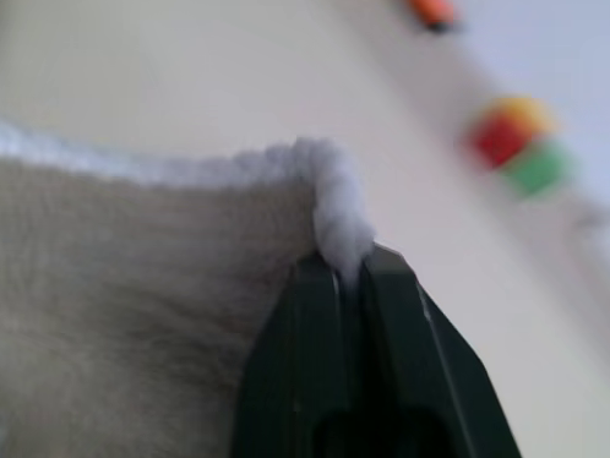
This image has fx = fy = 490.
- How far is the white edging @ column 326, row 205 from where the picture was taken?
- 3.6 inches.
- How much distance separates the camera from the point at column 33, row 243?
- 4.3 inches.
- Looking at this photo, what's the depth of the point at column 440, row 323?
- 2.8 inches.
- What distance separates the point at column 124, row 374 from the camera?
- 4.0 inches.
- Compare the point at column 479, row 392 with the point at column 79, row 399: which one is closer to the camera?
- The point at column 479, row 392.
